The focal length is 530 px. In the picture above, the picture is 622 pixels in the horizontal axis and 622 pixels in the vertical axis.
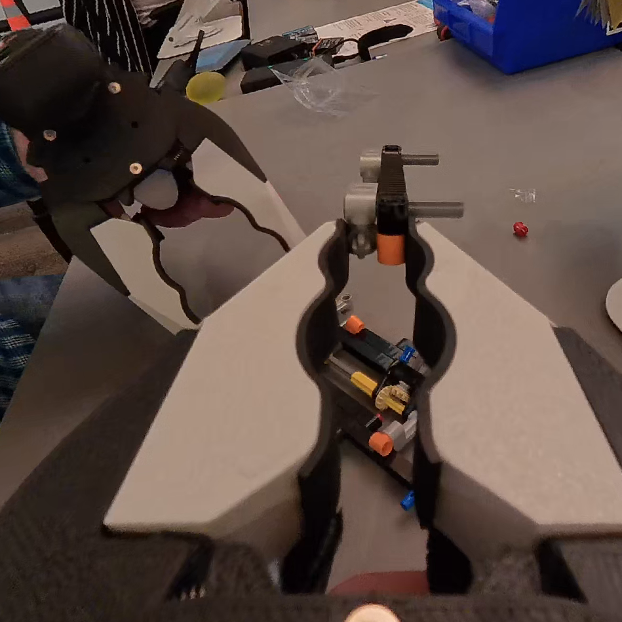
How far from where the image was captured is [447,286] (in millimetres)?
102

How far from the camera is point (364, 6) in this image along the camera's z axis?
981 mm

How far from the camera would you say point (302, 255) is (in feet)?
0.374

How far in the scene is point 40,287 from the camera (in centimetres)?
50.6

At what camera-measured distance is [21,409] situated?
34.9 centimetres

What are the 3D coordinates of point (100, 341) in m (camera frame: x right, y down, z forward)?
(-0.137, 0.018, 0.378)

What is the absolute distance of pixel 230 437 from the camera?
7.7cm

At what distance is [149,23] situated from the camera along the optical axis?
195.8cm

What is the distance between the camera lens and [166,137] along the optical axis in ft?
0.953

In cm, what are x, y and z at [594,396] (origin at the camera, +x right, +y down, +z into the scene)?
(4.4, 1.3, 7.7)

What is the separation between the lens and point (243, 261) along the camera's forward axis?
40.3 cm
